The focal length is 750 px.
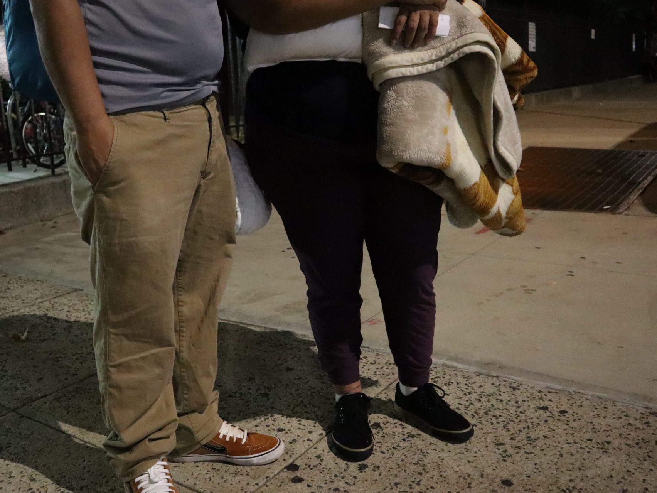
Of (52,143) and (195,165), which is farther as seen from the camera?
(52,143)

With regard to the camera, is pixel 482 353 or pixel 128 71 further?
pixel 482 353

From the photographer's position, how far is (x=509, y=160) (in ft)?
7.39

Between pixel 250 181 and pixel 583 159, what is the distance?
22.4 feet

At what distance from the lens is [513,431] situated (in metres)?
2.54

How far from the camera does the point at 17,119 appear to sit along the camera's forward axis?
6156 millimetres

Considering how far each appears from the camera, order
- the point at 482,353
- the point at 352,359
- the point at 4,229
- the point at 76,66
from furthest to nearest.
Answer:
the point at 4,229 → the point at 482,353 → the point at 352,359 → the point at 76,66

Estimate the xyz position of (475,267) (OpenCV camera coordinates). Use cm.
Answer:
(83, 12, 435)

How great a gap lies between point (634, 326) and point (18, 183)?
14.9ft

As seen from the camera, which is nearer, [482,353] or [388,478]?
[388,478]

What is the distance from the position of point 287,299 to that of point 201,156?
6.35 ft

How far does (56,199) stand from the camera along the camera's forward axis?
5920mm

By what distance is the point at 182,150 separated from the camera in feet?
6.46

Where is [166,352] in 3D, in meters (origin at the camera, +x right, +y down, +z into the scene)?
(-0.45, 0.29, 2.03)

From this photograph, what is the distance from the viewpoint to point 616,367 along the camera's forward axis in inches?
117

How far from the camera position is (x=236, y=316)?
366cm

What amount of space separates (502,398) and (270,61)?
4.85 ft

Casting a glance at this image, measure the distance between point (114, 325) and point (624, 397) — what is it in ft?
5.98

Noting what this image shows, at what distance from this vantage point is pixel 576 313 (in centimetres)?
357

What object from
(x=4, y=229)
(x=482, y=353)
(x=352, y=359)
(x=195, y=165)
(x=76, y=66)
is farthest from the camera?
(x=4, y=229)

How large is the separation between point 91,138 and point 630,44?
3322cm

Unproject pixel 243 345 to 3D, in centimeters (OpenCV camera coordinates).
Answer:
(-38, 44, 331)

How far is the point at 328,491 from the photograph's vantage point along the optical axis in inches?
87.3
